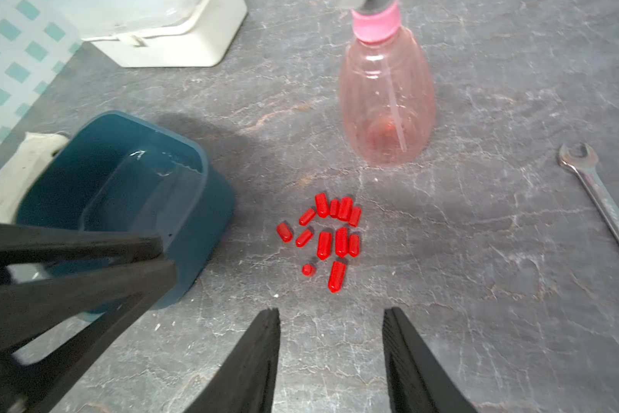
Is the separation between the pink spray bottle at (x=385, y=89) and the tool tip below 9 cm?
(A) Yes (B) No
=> (B) No
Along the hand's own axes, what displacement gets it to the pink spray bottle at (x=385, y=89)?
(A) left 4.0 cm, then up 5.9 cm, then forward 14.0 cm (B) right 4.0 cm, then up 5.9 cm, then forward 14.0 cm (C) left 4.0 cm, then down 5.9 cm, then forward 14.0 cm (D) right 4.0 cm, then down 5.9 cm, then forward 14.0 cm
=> (B) right 4.0 cm, then up 5.9 cm, then forward 14.0 cm
